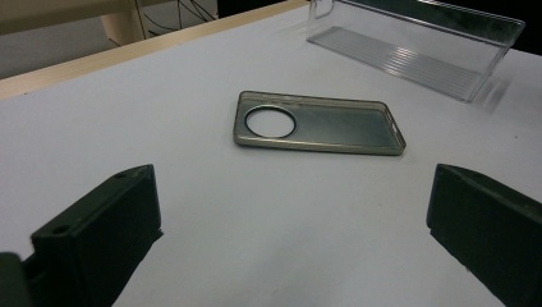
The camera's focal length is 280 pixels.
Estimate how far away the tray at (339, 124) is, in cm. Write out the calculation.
Actual size ~ 17.2 cm
Opposite edges: (235, 117), (398, 130)
Size in pixels = sqrt((398 - 235)**2 + (130 - 117)**2) = 164 px
Distance = focal length * actual size / size in pixels = 280 * 17.2 / 164 = 29.4 cm
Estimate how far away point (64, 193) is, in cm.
21.2
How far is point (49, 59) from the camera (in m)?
1.717
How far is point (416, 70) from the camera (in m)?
0.379
